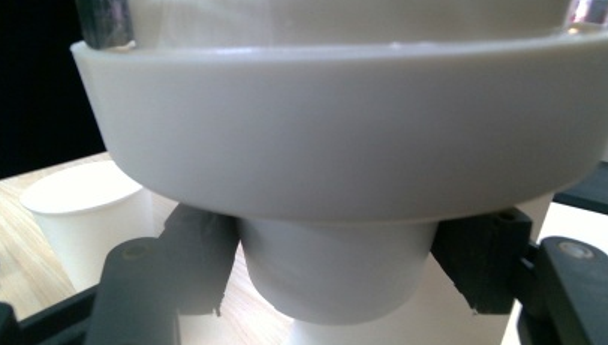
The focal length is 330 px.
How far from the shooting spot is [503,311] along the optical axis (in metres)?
0.074

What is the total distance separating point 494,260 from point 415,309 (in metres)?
0.090

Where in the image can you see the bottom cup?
[333,267]

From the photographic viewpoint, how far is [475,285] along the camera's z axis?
2.94 inches

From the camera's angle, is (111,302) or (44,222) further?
(44,222)

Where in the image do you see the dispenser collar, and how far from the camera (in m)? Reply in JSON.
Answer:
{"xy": [345, 131], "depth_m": 0.042}

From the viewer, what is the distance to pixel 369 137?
42 mm

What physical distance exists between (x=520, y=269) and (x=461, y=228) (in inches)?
0.57

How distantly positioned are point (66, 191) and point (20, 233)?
175mm

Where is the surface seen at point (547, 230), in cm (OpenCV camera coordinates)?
(24.6, 5.8, 32.9)

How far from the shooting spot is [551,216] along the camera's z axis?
13.89 inches

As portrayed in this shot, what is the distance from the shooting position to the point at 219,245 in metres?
0.078

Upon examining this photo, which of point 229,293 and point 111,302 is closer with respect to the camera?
point 111,302

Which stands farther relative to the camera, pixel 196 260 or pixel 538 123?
pixel 196 260

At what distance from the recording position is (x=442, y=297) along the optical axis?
13.9cm

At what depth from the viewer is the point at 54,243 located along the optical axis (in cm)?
20.4

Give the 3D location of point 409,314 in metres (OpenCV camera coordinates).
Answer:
(0.049, 0.066, 0.152)

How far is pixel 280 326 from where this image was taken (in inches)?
8.80

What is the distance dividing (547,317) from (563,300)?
0.012 metres
